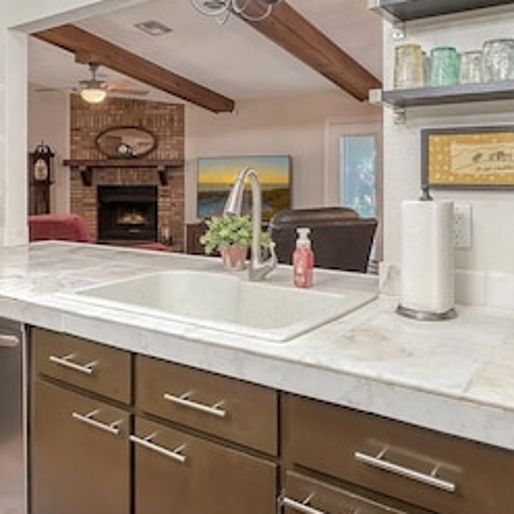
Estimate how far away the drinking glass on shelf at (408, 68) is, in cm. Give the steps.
Endpoints: (410, 42), (410, 88)
Physical size ≈ 12.4 cm
Apparent size = 88 - 42 = 46 px
Focal length ≈ 560 px
Distance from the camera = focal length × physical size / apparent size = 560 × 12.4 / 46 = 151.0 cm
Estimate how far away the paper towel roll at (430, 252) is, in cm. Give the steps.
Endpoints: (426, 199), (426, 320)
Physical size ≈ 29.4 cm
Apparent size = 320 - 199 = 121 px
Distance from the camera = focal length × physical size / apparent size = 560 × 29.4 / 121 = 136.1 cm
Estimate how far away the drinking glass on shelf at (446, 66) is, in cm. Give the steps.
Endpoints: (443, 46), (443, 86)
Physical size ≈ 10.3 cm
Apparent size = 86 - 46 = 40 px
Distance from the camera = focal length × physical size / apparent size = 560 × 10.3 / 40 = 144.2 cm
